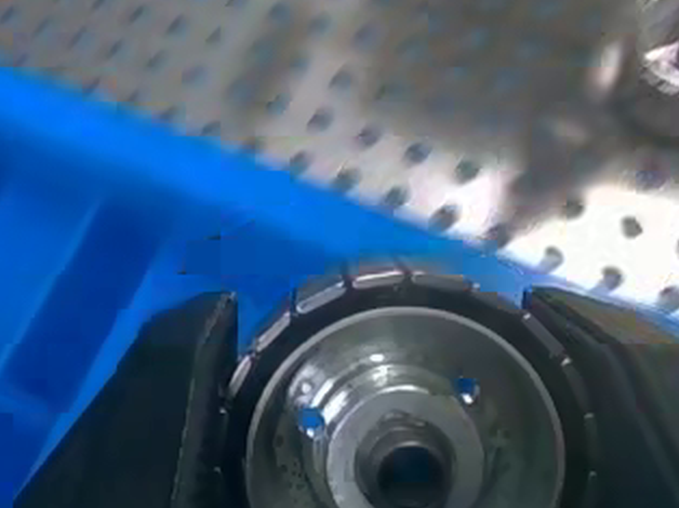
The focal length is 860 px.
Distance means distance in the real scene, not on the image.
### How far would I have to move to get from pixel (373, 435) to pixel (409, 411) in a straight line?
4mm

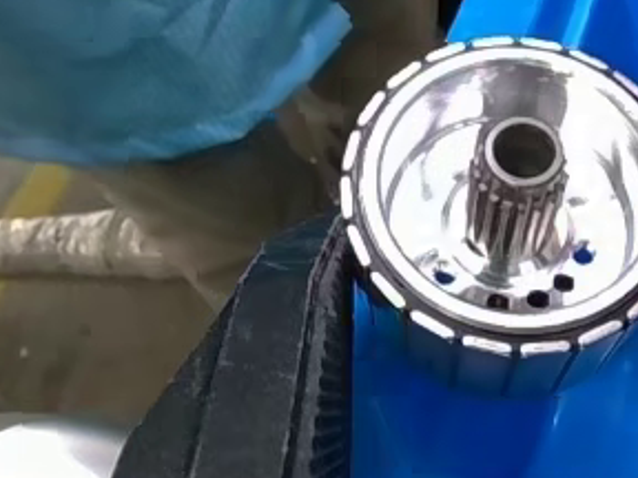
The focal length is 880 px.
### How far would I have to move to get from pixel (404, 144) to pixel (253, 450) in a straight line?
41mm

